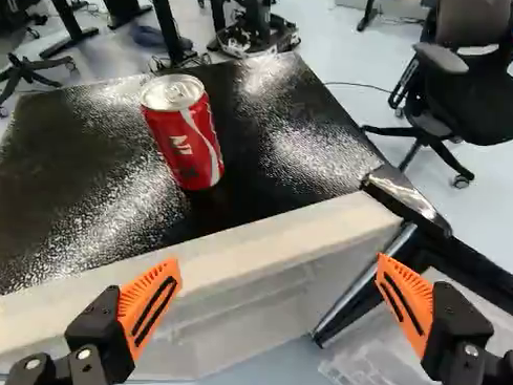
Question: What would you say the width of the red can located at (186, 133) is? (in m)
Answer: 0.06 m

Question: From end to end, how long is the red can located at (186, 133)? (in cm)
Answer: 12 cm

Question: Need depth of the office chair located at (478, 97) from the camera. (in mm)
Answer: 1038 mm

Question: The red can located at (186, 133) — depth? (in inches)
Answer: 9 in

